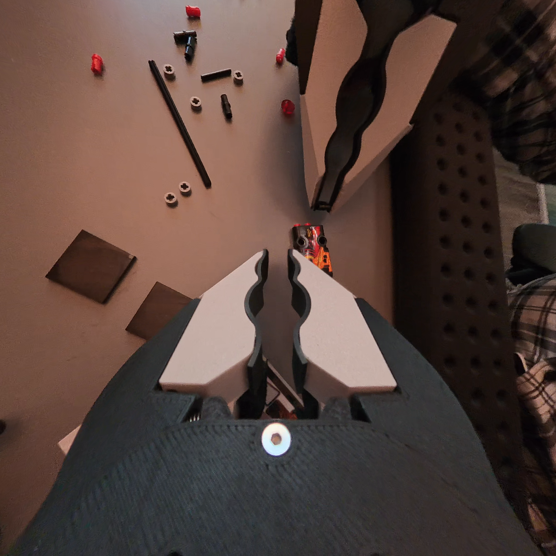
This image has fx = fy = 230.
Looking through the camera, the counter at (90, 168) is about 14.4 centimetres away.
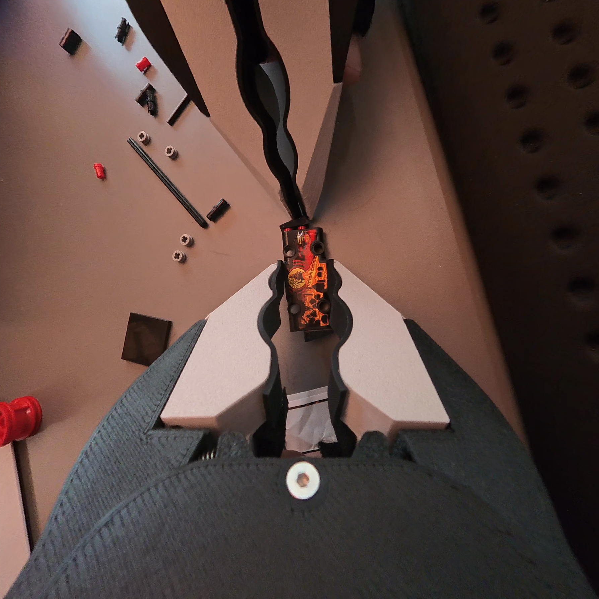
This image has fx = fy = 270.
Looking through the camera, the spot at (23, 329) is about 21.7 centimetres away.
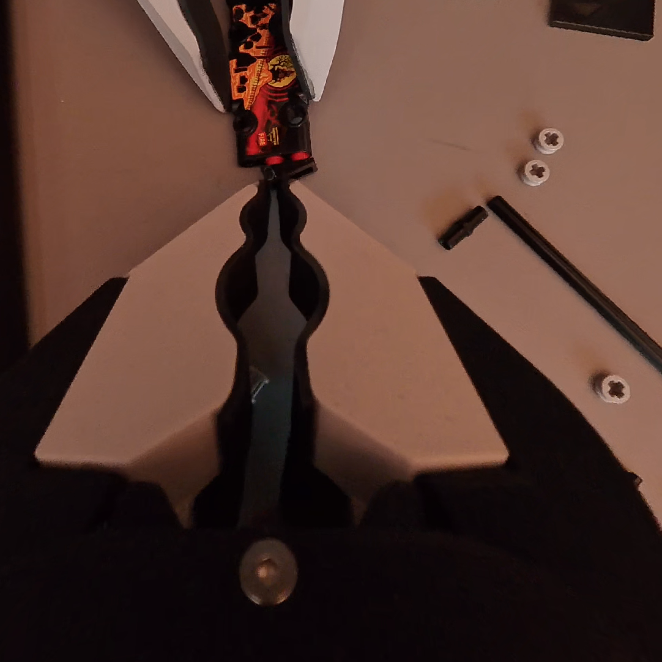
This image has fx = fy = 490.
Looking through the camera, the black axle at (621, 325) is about 15.2 centimetres away.
